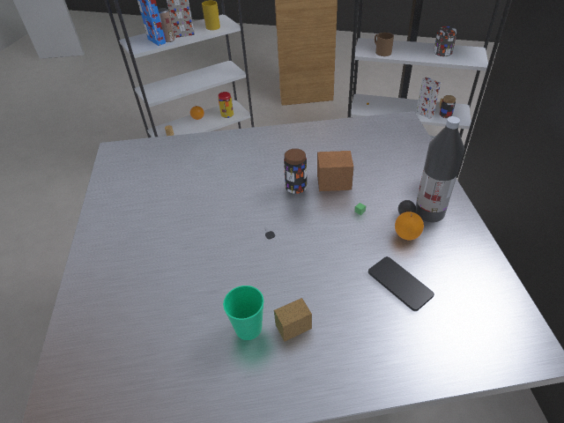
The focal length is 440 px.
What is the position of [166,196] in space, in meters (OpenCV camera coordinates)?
(-0.345, -0.044, 1.361)

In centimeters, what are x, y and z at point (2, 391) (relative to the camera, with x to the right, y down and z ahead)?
(-101.9, 65.8, 168.7)

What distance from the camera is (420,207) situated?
1.219 meters

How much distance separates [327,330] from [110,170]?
0.894 meters

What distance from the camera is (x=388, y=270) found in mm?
1110

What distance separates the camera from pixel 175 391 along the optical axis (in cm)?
93.1

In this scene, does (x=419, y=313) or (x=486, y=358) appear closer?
(x=486, y=358)

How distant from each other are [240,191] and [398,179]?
0.495m

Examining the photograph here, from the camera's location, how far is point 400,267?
1114 mm

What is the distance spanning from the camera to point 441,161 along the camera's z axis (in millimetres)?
1082

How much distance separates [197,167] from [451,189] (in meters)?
0.787

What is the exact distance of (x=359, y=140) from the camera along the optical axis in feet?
4.992

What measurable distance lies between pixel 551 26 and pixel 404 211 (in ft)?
2.257

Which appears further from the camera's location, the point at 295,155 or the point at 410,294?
the point at 295,155

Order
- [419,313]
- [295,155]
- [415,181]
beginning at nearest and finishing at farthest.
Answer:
[419,313] → [295,155] → [415,181]

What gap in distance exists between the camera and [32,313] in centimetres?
192.4

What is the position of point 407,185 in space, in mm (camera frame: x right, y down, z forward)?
(389, -80, 1345)

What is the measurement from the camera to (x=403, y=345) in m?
0.970

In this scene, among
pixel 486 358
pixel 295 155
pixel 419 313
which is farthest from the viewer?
pixel 295 155

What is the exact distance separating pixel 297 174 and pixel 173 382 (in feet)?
2.087

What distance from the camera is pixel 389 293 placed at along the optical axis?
3.506ft

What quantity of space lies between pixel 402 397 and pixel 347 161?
2.182 feet
